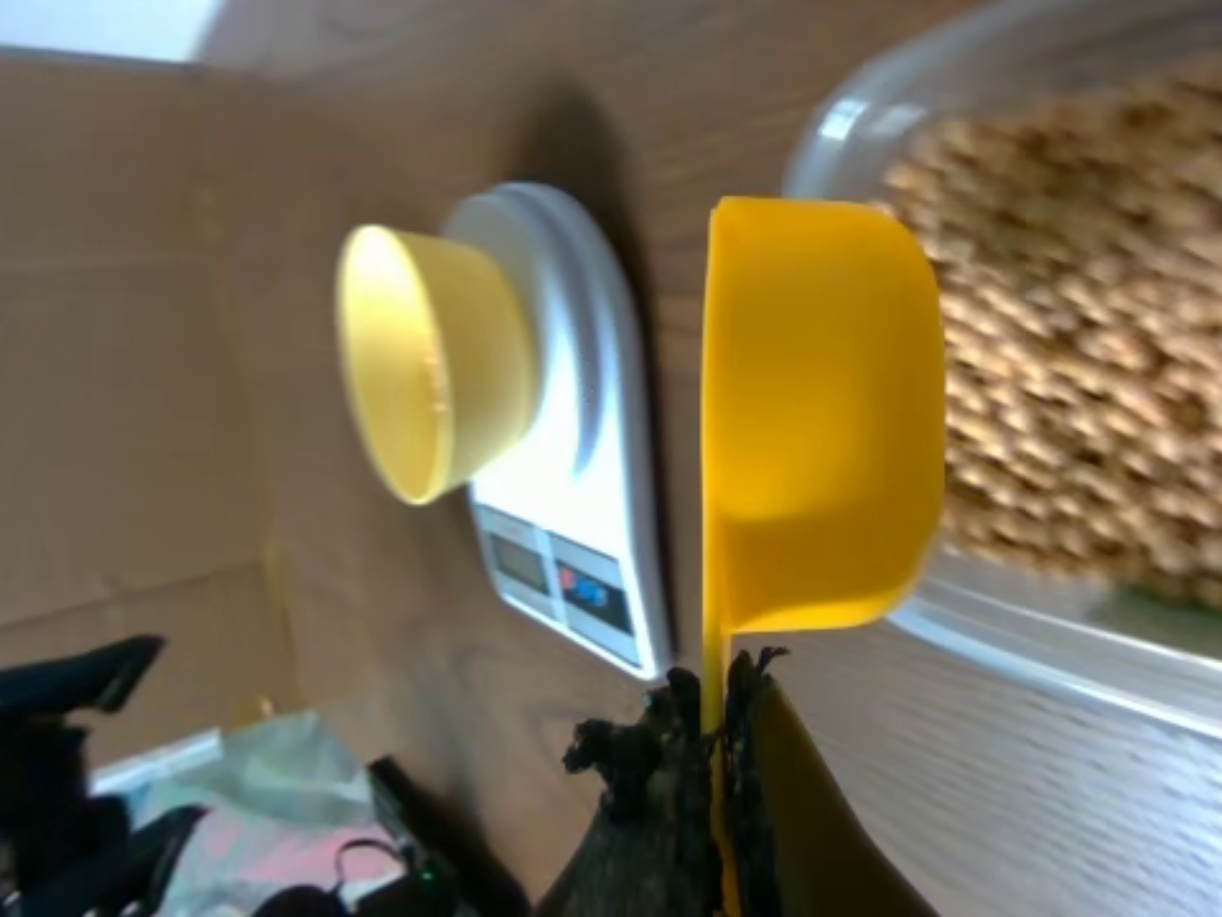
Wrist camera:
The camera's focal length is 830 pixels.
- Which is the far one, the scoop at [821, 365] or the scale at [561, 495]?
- That would be the scale.
